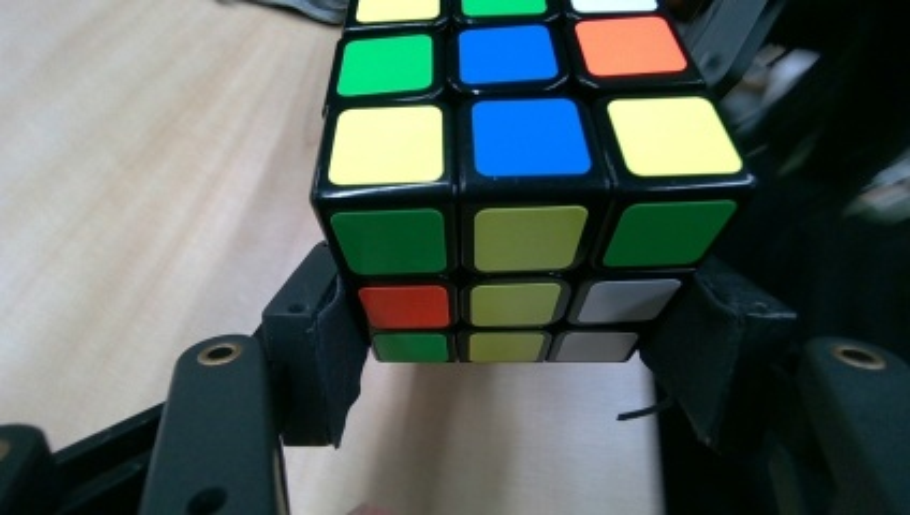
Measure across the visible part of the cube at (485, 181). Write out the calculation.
Real span ≈ 5.5 cm
Edge pixels: (314, 181), (754, 181)
Span in pixels = 754 - 314 = 440 px
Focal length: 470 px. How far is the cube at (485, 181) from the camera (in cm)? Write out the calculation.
Depth = focal length × real span / span in pixels = 470 × 5.5 / 440 = 5.9 cm
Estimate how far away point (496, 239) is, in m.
0.07
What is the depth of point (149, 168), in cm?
16.5
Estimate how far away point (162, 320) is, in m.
0.13
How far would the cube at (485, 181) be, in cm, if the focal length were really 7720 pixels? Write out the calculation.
Depth = focal length × real span / span in pixels = 7720 × 5.5 / 440 = 96.5 cm
